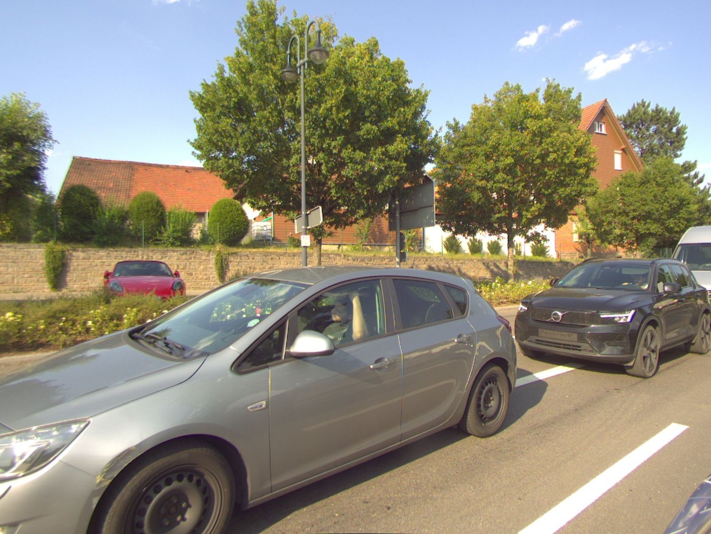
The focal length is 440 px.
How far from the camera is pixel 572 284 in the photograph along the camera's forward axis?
6.96m

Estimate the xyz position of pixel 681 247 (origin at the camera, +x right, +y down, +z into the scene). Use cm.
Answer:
(863, -50, 1149)

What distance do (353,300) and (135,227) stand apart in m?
21.2

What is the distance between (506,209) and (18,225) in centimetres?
2123

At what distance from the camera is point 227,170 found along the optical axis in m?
12.6

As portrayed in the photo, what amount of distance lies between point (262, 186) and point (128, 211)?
1117cm

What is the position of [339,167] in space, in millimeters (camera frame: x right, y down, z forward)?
(-452, -2728, 12501)

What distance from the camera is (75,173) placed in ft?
123

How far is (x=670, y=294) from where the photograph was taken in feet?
21.3

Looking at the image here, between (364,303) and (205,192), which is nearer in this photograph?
(364,303)

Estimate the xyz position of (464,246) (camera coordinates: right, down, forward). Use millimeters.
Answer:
(7781, -1419, 31266)

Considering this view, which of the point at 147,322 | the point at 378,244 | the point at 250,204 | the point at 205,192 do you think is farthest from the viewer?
the point at 205,192

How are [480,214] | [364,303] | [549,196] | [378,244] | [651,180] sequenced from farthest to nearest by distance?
1. [378,244]
2. [651,180]
3. [549,196]
4. [480,214]
5. [364,303]

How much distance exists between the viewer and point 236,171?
12.7 m

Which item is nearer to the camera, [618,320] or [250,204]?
[618,320]

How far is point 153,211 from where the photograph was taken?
70.1 feet

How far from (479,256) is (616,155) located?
59.8 ft

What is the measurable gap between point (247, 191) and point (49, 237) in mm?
11743

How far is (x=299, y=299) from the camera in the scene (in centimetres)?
280

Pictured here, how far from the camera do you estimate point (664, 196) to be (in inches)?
874

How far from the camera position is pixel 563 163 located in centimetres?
1651

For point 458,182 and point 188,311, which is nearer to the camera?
point 188,311

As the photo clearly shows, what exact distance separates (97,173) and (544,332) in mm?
41782
